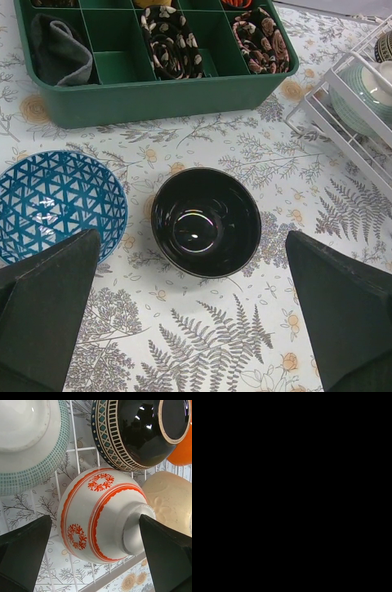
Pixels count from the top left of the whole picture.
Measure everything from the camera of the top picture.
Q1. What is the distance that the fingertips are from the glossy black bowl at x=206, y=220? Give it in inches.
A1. 8.3 in.

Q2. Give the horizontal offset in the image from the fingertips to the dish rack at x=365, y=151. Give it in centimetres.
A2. Right: 23.9 cm.

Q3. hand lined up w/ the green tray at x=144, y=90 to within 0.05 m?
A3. No.

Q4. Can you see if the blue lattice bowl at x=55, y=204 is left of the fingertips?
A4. Yes.

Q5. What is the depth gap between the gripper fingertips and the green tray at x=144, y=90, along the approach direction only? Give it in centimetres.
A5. 21.3 cm.

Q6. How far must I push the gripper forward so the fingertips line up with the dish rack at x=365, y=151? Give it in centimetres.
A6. 25.7 cm.

